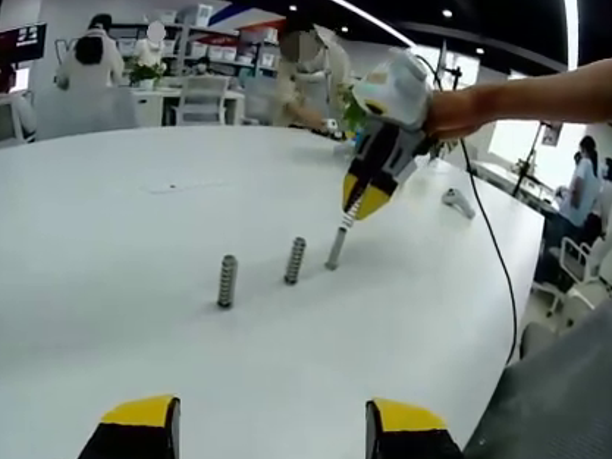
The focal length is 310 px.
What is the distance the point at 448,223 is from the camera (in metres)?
0.731

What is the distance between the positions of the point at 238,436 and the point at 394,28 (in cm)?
657.2

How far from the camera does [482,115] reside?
1.039ft

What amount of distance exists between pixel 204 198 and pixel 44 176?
0.387 meters

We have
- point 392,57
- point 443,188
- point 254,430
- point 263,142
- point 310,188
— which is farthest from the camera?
point 443,188

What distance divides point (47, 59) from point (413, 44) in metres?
6.709

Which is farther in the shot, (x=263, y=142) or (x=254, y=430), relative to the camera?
(x=263, y=142)

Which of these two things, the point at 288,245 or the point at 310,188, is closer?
the point at 288,245

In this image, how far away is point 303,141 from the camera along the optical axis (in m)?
1.213

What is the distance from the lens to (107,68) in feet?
5.833

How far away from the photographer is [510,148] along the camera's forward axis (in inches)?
172.89

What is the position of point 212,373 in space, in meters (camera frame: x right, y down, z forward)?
(-0.076, 0.118, 0.228)

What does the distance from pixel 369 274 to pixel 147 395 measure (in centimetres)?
32.1

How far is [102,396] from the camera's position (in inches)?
6.82

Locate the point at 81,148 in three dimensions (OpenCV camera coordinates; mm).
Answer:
(-614, -244, 680)

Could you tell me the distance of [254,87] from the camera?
9.182 feet

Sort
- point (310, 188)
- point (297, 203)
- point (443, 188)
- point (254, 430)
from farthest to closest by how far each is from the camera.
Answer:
point (443, 188), point (310, 188), point (297, 203), point (254, 430)

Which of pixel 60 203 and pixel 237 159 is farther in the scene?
pixel 237 159

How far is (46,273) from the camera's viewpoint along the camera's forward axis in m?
0.263

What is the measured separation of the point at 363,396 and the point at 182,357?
0.162 metres

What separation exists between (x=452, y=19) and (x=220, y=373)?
584.9 centimetres

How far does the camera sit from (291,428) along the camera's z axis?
0.655ft

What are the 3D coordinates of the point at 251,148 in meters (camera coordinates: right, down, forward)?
(-0.165, -0.253, 0.933)
